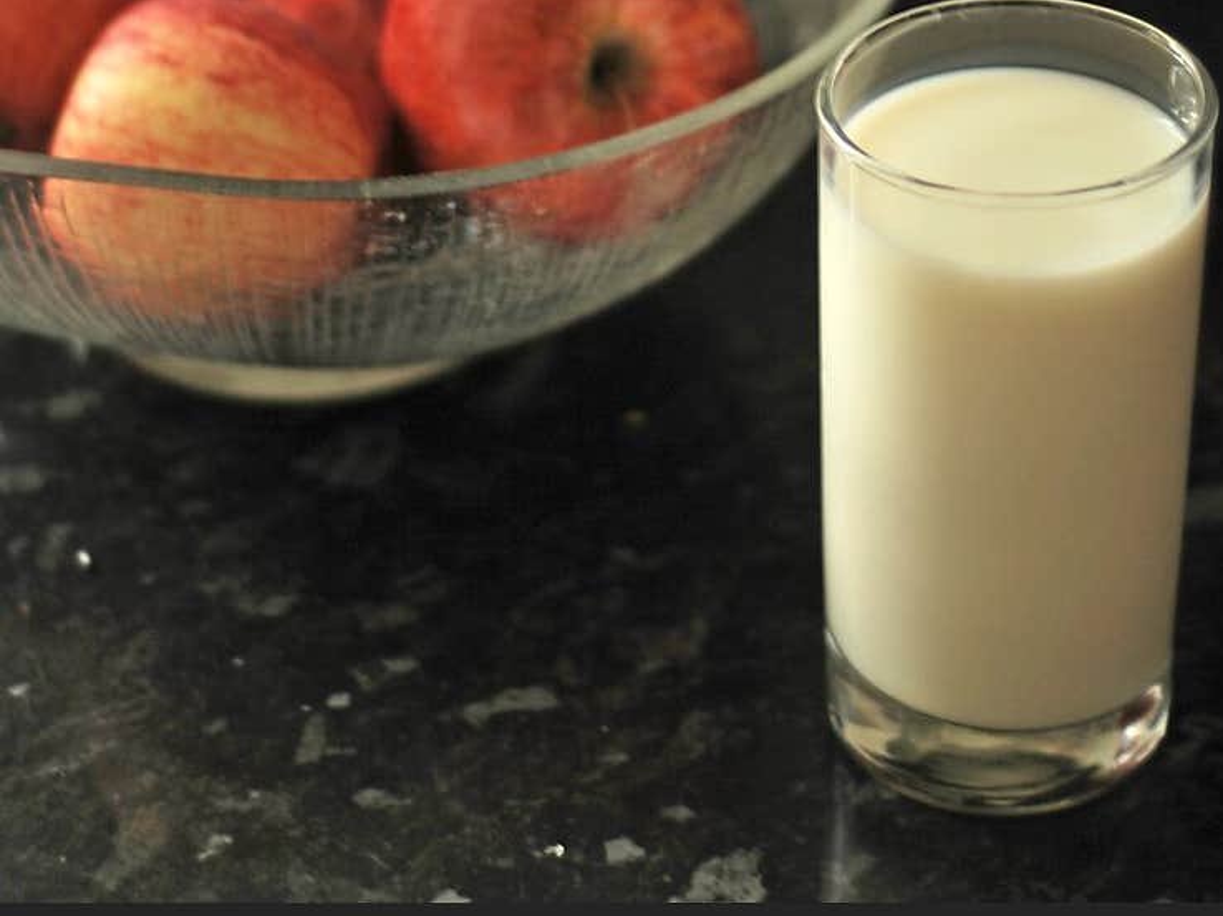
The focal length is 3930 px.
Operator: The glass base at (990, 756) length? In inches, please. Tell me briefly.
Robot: About 2.1 inches, I think.
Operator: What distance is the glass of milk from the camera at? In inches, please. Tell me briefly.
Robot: Somewhere near 25.8 inches.
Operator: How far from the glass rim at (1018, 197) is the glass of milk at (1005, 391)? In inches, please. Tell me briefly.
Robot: Around 1.5 inches, point to point.
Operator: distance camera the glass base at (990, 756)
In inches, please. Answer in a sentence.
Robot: I'd estimate 27.1 inches.
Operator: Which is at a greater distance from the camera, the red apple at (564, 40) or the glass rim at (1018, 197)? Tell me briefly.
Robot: Farther: the red apple
